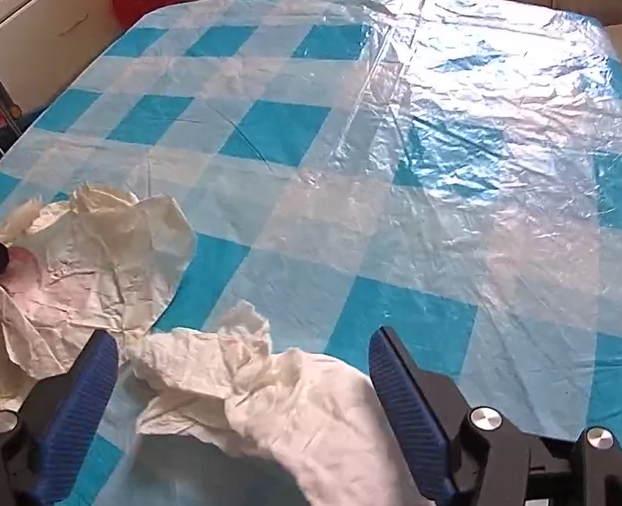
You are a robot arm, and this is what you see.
1. Of pixel (484,416) and pixel (325,21), which sits deeper in the scene?
Pixel (325,21).
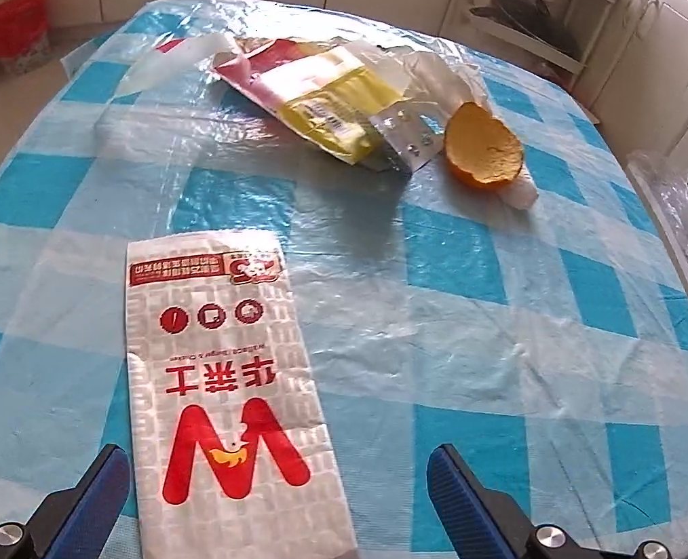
2. Of pixel (92,258) and pixel (102,24), which sits deeper in the scene?
Pixel (102,24).
